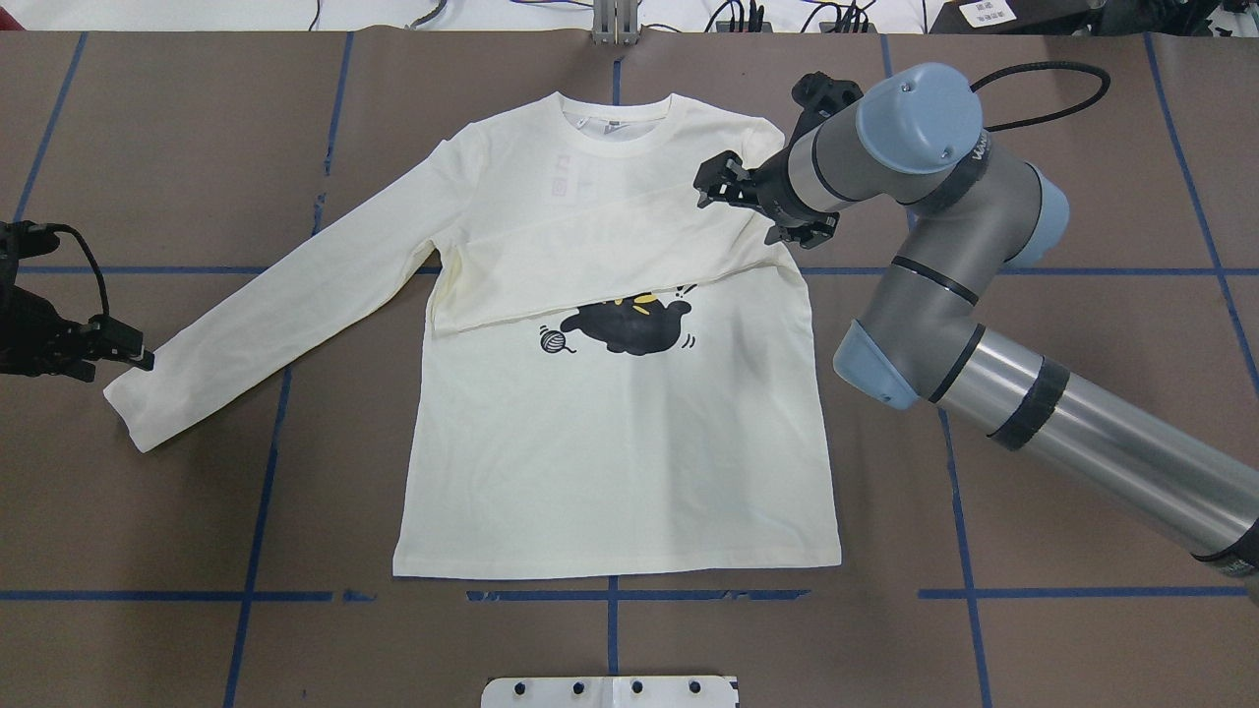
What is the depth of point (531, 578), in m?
0.763
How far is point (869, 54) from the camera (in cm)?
103.1
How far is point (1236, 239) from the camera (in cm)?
92.9
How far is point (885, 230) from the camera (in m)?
0.931
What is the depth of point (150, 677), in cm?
71.9
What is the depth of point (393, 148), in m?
0.966
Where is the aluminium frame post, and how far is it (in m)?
(616, 24), 0.995 m
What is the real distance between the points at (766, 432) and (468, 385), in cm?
36.4
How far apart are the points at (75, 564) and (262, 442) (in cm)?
22.4
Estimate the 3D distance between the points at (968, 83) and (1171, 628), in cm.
66.8
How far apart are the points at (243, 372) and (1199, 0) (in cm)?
155.3
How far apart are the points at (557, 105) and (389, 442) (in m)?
0.524
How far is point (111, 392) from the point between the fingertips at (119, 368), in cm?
4.8
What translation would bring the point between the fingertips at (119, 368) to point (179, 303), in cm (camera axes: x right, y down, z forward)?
2.2, -8.1, 7.3
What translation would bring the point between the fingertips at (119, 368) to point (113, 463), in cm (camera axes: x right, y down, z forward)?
-0.7, 11.1, 0.1
